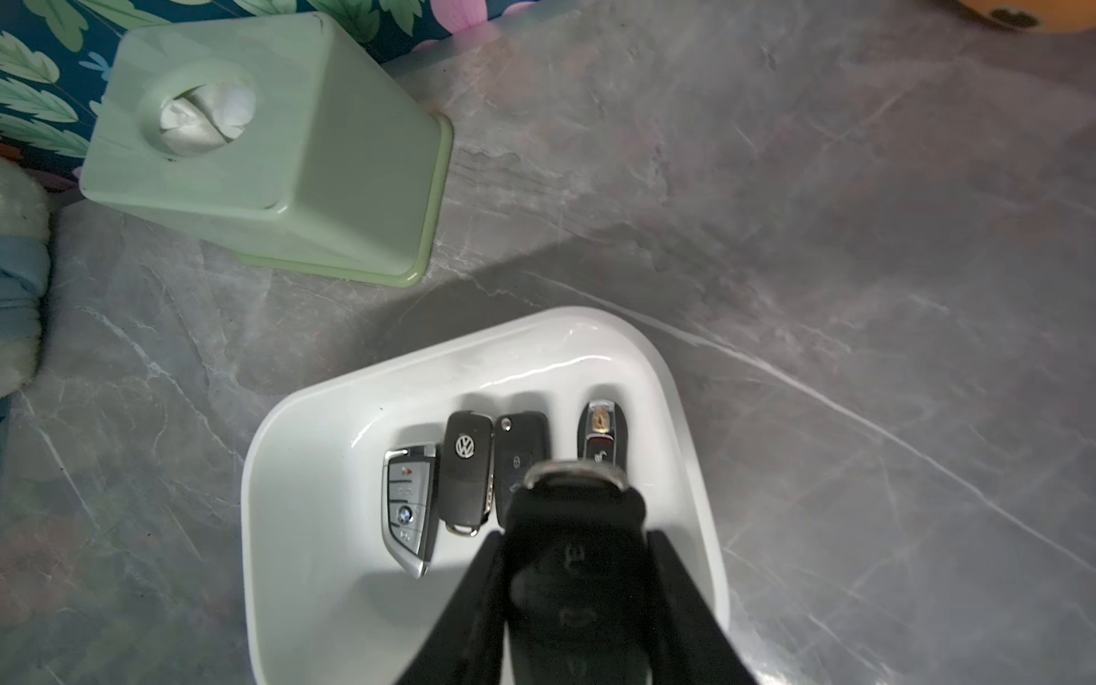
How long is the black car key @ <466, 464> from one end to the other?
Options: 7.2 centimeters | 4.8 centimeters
7.2 centimeters
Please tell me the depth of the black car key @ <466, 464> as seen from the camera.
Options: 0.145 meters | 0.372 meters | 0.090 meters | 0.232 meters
0.232 meters
